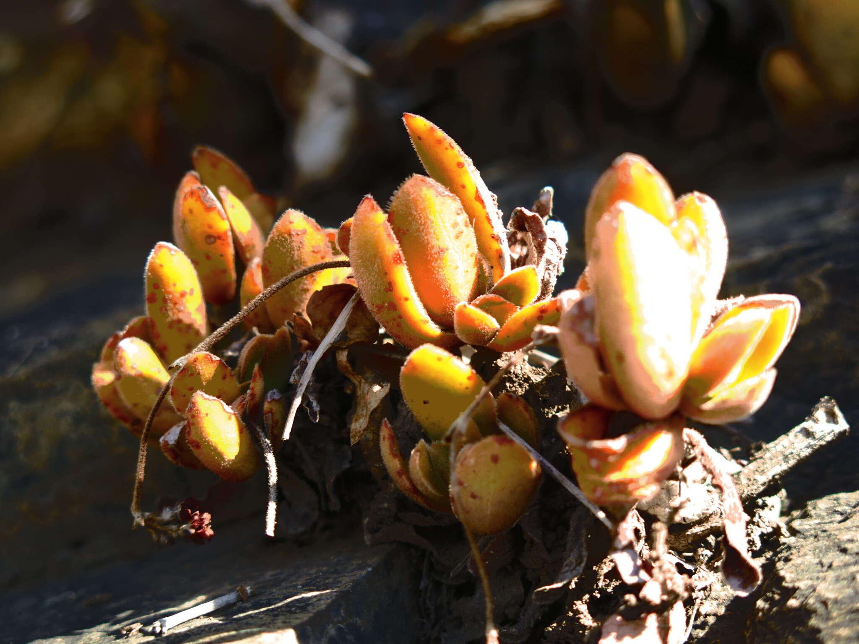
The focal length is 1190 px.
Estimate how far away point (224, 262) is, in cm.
17.6
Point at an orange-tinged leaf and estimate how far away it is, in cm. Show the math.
Pixel: (641, 308)
Edges: (628, 203), (657, 416)
Apparent size = √((657 - 628)² + (416 - 203)²) = 215 px
Physical size ≈ 2.2 cm
Distance from the camera = focal length · physical size / apparent size = 1190 · 2.2 / 215 = 12.2 cm
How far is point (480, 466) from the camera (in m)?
0.13
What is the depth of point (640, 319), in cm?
12.3
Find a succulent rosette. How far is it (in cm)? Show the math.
Pixel: (659, 330)
Edges: (649, 494), (667, 183)
Apparent size = √((667 - 649)² + (494 - 183)²) = 312 px
Physical size ≈ 3.3 cm
Distance from the camera = focal length · physical size / apparent size = 1190 · 3.3 / 312 = 12.6 cm
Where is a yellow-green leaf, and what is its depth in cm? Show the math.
Pixel: (463, 187)
Edges: (415, 115), (509, 268)
Apparent size = √((509 - 415)² + (268 - 115)²) = 180 px
Physical size ≈ 2.3 cm
Distance from the camera = focal length · physical size / apparent size = 1190 · 2.3 / 180 = 15.2 cm
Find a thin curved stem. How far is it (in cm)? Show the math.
Pixel: (206, 347)
Edges: (131, 514), (337, 259)
Apparent size = √((337 - 131)² + (514 - 259)²) = 328 px
Physical size ≈ 4.3 cm
Distance from the camera = focal length · physical size / apparent size = 1190 · 4.3 / 328 = 15.6 cm
